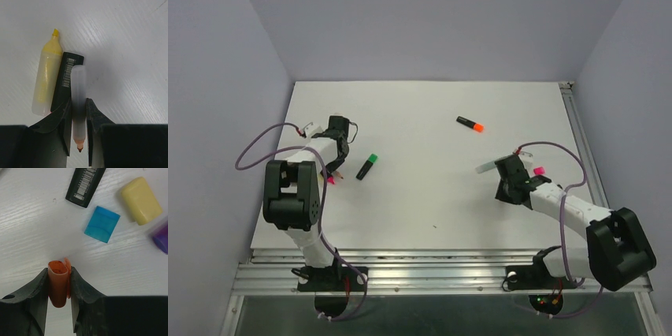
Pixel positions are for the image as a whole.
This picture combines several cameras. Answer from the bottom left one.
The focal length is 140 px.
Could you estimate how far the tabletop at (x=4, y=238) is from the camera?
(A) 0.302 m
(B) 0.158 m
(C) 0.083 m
(B)

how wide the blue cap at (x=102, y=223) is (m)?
0.026 m

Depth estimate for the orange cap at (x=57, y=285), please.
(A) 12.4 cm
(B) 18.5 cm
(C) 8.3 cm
(A)

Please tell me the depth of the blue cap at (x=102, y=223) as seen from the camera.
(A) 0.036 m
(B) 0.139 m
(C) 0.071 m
(B)

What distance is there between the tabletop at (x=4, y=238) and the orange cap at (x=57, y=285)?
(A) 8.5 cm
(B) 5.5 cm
(A)

